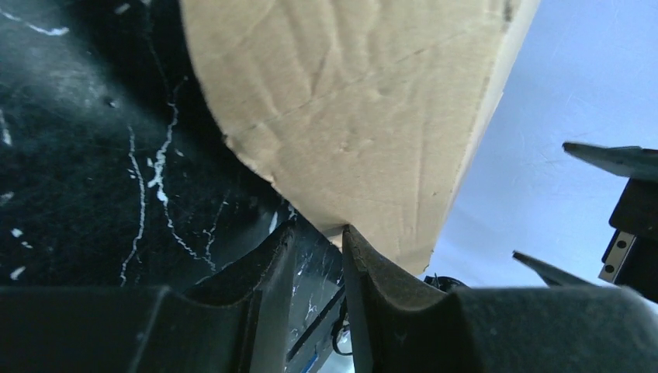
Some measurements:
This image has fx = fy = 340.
between the point at (657, 206) and the point at (356, 165) which is further from camera
A: the point at (356, 165) B: the point at (657, 206)
B
Which of these is closer to the viewer: the point at (123, 162) or the point at (426, 357)?
A: the point at (426, 357) B: the point at (123, 162)
A
For this image, is the point at (357, 199) less than 9.7 inches away from the camera?
A: No B: Yes
B
Which one is closer up, the point at (195, 176) or the point at (85, 94)?
A: the point at (195, 176) B: the point at (85, 94)
B
